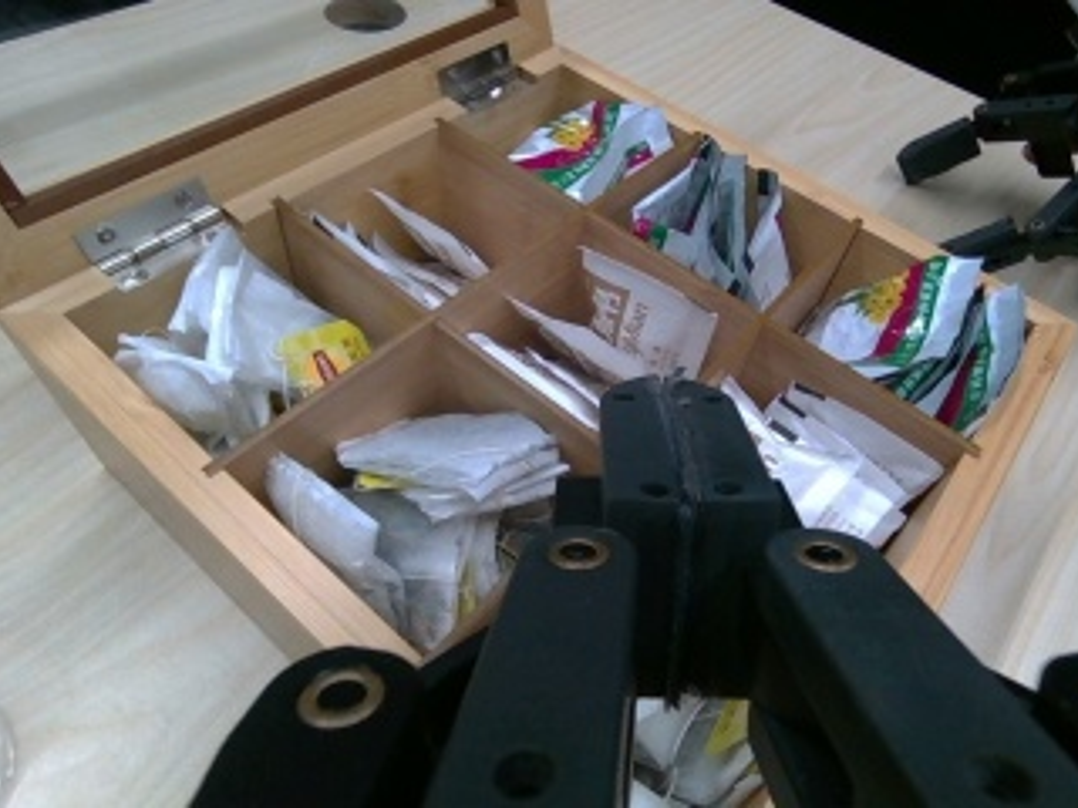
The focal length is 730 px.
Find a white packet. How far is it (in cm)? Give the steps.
Pixel: (645, 321)
Endpoints: (590, 292), (702, 353)
Size in pixels = sqrt((702 - 590)^2 + (353 - 292)^2) = 128 px
Actual size: about 4.2 cm
Depth = focal length * actual size / size in pixels = 730 * 4.2 / 128 = 24.0 cm
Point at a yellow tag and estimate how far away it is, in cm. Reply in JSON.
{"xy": [318, 351], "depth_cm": 20.8}
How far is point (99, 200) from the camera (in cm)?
20.1
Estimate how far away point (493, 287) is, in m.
0.223
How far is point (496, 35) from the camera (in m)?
0.286
